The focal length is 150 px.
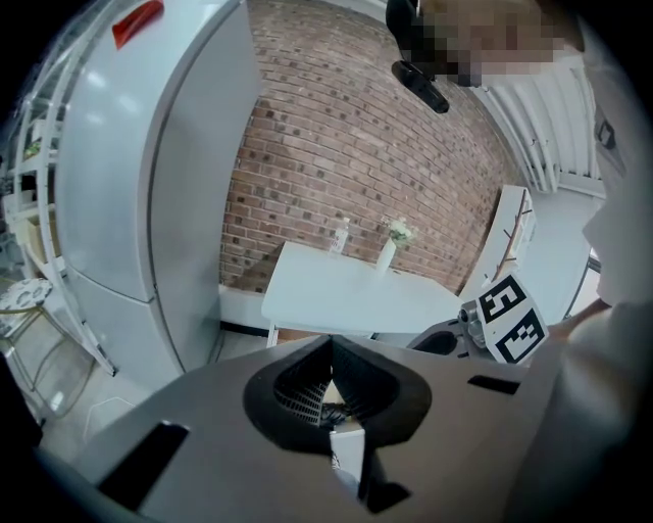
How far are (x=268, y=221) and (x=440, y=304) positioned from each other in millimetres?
1012

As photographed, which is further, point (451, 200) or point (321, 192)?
point (451, 200)

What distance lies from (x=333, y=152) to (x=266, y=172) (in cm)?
35.5

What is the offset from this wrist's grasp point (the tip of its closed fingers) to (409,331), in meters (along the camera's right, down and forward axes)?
(0.244, 0.168, 0.306)

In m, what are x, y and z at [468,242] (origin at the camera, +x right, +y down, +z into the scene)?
(1.326, -0.159, 1.144)

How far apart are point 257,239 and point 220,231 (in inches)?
7.81

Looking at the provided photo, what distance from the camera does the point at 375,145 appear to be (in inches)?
28.63

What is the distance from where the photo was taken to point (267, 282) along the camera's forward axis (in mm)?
916

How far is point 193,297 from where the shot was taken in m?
0.496

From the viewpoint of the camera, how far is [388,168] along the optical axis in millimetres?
787

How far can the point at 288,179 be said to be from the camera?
722mm

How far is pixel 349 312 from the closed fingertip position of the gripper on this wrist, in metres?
0.328

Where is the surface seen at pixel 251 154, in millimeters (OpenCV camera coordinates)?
(-379, -524, 637)

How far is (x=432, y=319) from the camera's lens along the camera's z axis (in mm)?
522

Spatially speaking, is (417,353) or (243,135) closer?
(417,353)

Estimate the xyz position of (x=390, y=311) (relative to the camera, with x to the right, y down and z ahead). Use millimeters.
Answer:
(216, 178, 495)

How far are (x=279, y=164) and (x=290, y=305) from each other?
27.16 inches

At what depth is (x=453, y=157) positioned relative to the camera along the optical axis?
818 mm

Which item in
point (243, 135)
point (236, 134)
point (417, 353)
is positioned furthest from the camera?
point (243, 135)

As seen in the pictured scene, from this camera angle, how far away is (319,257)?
76.3cm

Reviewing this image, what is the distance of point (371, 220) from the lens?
2.923 ft

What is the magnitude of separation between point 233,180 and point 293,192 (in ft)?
1.055

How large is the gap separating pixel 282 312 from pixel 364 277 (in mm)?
479

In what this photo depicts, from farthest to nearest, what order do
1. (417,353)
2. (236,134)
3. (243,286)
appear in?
(243,286), (236,134), (417,353)

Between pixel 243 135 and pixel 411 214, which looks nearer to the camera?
pixel 243 135

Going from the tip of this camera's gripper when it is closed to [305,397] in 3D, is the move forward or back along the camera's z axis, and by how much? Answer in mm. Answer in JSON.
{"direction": "back", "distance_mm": 40}

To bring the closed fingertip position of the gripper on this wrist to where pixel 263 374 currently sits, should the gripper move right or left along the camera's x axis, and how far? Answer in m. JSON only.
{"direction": "left", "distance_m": 0.035}
